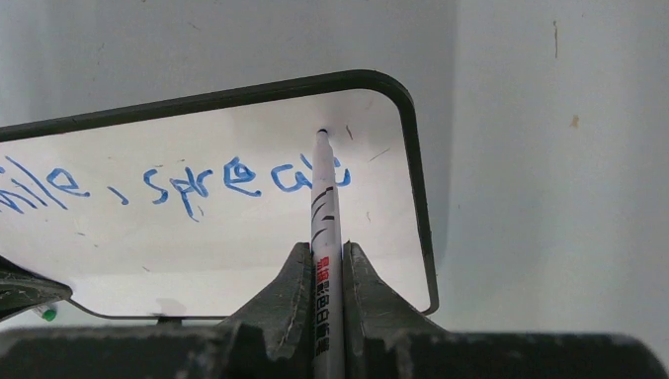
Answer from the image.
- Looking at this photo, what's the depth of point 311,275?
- 107 millimetres.
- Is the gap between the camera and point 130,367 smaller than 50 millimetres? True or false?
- True.
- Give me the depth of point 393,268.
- 264 millimetres.
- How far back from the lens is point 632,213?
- 291 millimetres.
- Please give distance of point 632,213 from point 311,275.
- 280 millimetres.
